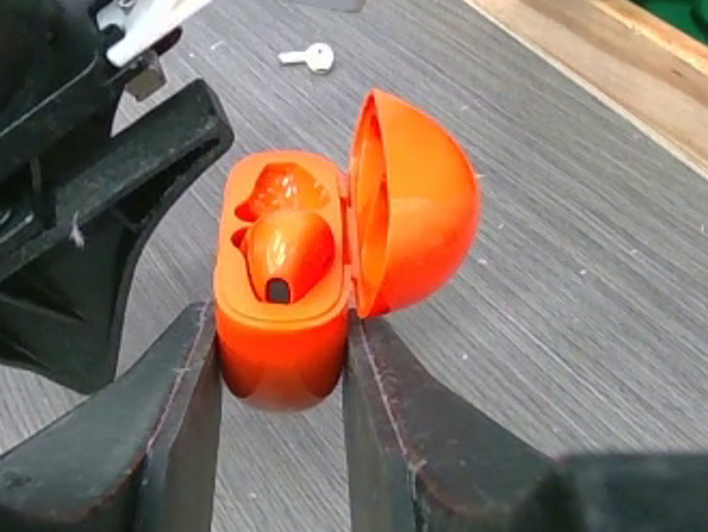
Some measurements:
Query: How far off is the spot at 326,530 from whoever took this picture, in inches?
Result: 11.3in
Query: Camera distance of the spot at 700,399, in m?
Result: 0.321m
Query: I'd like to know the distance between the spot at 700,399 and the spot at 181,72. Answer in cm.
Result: 32.6cm
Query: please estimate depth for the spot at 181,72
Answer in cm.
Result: 48.8cm
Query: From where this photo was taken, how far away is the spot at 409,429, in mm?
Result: 91mm
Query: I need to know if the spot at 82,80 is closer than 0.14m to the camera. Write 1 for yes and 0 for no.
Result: 0
